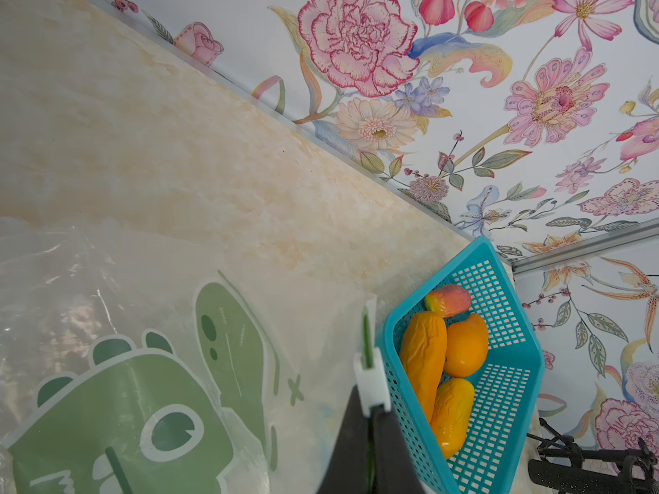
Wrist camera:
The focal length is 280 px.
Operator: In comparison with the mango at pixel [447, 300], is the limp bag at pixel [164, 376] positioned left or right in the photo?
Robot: Left.
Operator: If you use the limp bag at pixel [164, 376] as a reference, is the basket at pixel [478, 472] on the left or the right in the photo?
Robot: Right.
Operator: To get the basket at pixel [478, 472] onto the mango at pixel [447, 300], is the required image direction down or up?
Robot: Up.
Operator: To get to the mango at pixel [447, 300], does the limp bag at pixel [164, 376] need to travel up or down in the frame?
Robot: Up.
